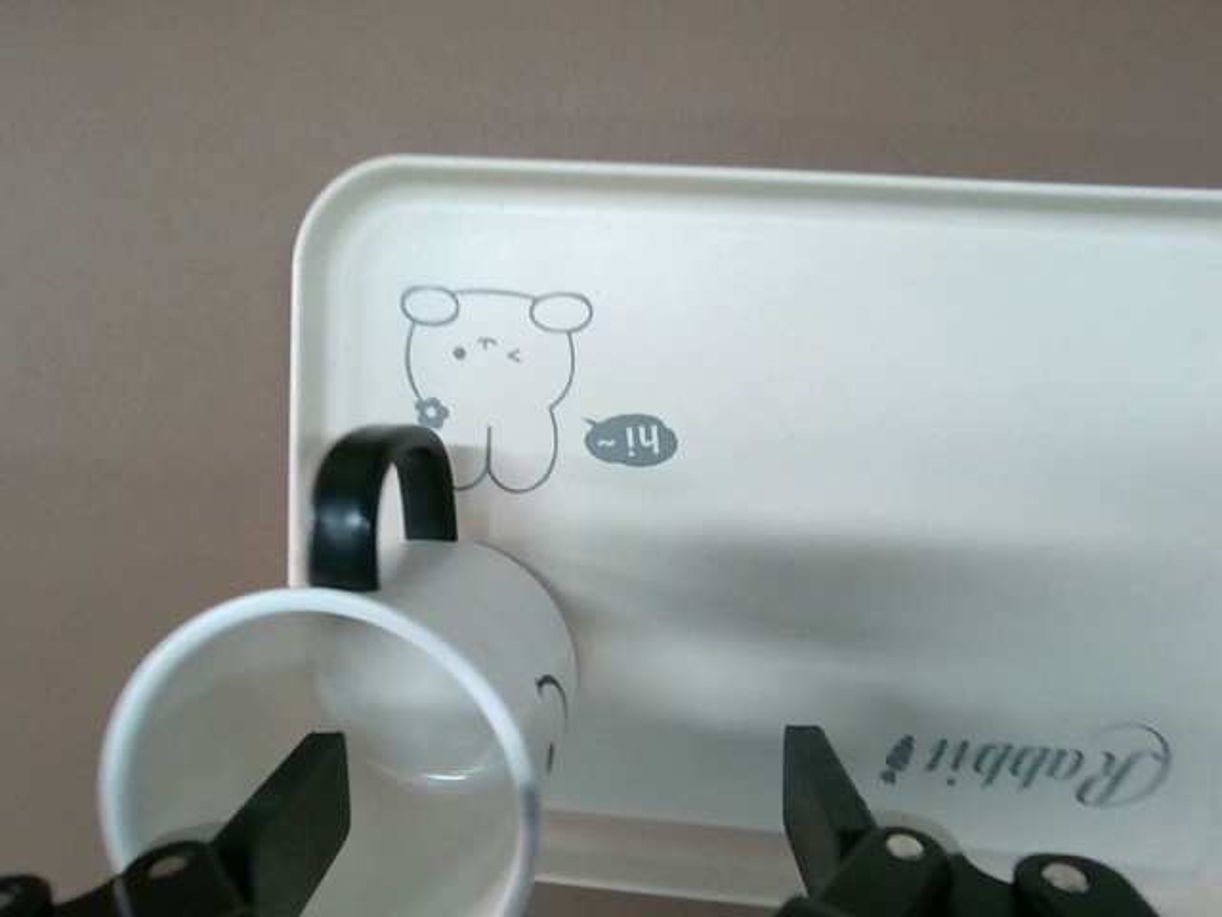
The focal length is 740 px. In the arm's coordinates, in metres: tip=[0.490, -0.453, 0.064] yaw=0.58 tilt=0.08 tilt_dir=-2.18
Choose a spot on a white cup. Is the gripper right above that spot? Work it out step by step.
White cup: pixel (367, 673)
Spot straight below the gripper: (601, 637)
Gap right in the image ~ -0.076 m
Gap up in the image ~ -0.012 m
Image right, in the arm's axes = (cos(yaw), sin(yaw)) = (cos(0.58), sin(0.58)) = (0.836, 0.548)
Image up, in the arm's axes = (-sin(yaw), cos(yaw)) = (-0.548, 0.836)
Move = gap right * image right + gap up * image up = -0.076 * (0.836, 0.548) + (-0.012) * (-0.548, 0.836) = (-0.057, -0.052) m
Target = tip + move = (0.490, -0.453) + (-0.057, -0.052) = (0.433, -0.505) m
Distance to move = sqrt((-0.057)**2 + (-0.052)**2) = 0.077 m
Lined up (within 0.02 m)? 0.077 >= 0.02, so no
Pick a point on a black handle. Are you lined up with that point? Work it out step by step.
Black handle: pixel (350, 478)
Spot straight below the gripper: (601, 637)
Gap right in the image ~ -0.049 m
Gap up in the image ~ 0.060 m
Image right, in the arm's axes = (cos(yaw), sin(yaw)) = (cos(0.58), sin(0.58)) = (0.836, 0.548)
Image up, in the arm's axes = (-sin(yaw), cos(yaw)) = (-0.548, 0.836)
Move = gap right * image right + gap up * image up = -0.049 * (0.836, 0.548) + 0.060 * (-0.548, 0.836) = (-0.074, 0.023) m
Target = tip + move = (0.490, -0.453) + (-0.074, 0.023) = (0.416, -0.430) m
Distance to move = sqrt((-0.074)**2 + 0.023**2) = 0.077 m
Lined up (within 0.02 m)? 0.077 >= 0.02, so no
